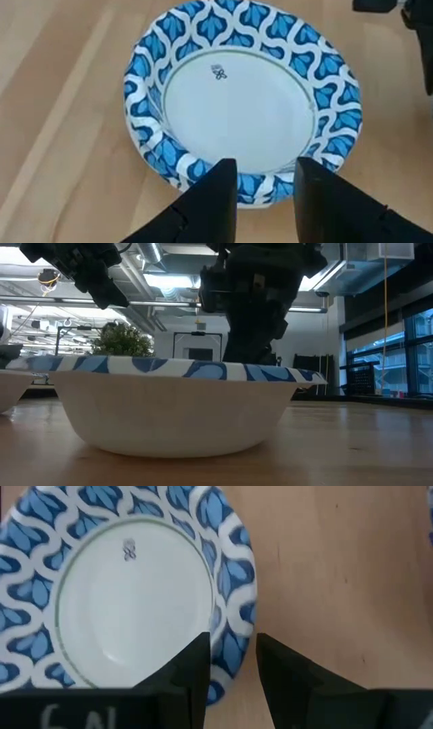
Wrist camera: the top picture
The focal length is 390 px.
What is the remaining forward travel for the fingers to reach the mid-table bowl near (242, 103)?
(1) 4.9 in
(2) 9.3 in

(2)

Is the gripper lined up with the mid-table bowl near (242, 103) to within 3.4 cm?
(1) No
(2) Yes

(1)

